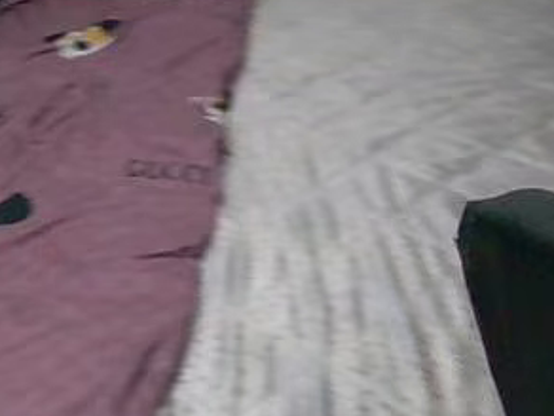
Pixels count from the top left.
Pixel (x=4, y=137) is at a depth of 36.2 in.
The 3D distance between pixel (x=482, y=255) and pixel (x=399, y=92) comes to 37.6 in.
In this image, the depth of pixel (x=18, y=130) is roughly 36.6 in.
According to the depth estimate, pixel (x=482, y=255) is 4.1 in from the camera.
